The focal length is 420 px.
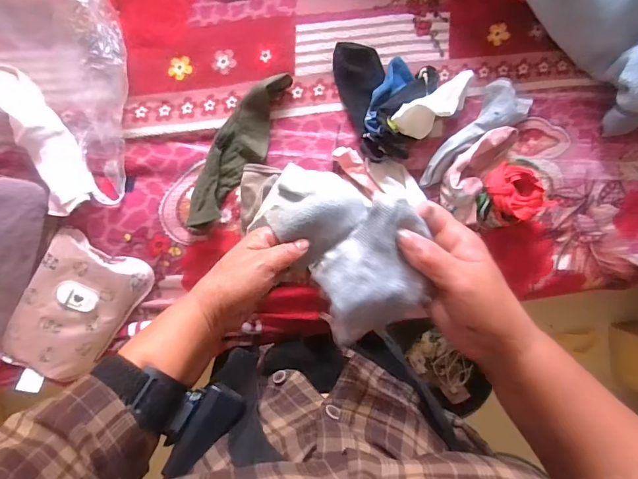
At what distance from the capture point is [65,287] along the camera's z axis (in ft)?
2.218

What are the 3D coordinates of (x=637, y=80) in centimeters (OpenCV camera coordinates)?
(49.4, -24.7, 62.2)

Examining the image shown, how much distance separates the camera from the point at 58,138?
66.2cm

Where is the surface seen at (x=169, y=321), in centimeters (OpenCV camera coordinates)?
(-11.4, 6.3, 32.7)

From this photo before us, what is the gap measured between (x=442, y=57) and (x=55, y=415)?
2.350 feet

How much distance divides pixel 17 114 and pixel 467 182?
27.16 inches

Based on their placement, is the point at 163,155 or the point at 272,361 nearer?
the point at 272,361

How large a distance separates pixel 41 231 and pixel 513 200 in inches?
29.20

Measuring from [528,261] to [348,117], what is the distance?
41.4 cm

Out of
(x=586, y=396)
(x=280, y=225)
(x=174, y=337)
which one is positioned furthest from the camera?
(x=280, y=225)

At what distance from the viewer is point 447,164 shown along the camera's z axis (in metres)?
0.694

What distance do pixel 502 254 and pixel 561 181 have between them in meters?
0.166

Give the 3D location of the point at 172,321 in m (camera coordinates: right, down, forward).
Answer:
(-0.112, 0.063, 0.327)

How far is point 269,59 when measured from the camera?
699mm

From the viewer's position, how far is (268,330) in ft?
2.446

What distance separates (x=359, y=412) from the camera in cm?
30.3

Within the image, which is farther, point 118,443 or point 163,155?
point 163,155

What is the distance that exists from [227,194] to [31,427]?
469 millimetres

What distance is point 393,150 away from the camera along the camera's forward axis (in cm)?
66.7

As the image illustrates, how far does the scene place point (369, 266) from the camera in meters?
0.268

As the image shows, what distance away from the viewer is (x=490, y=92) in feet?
2.292

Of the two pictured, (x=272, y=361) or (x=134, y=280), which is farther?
(x=134, y=280)

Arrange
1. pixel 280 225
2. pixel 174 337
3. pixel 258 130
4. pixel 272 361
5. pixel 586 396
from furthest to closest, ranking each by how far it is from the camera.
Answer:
pixel 258 130
pixel 272 361
pixel 280 225
pixel 174 337
pixel 586 396
